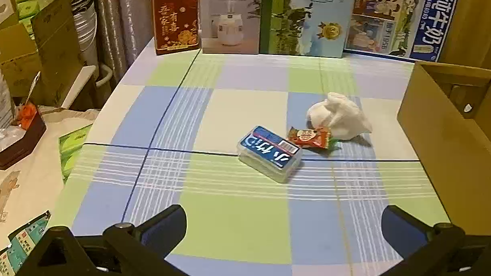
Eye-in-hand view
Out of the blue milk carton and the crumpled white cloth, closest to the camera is the crumpled white cloth.
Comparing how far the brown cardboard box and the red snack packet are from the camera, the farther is the brown cardboard box.
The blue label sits 15.7 in from the camera.
